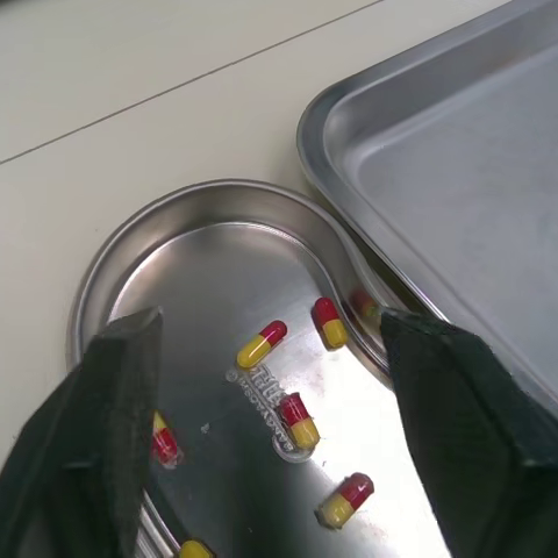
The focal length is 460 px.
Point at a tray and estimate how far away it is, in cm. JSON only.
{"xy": [234, 256], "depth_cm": 20.3}
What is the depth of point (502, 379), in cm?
6.7
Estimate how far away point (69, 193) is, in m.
0.231
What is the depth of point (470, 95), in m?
0.252
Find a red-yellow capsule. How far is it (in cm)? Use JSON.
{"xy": [272, 334], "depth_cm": 18.0}
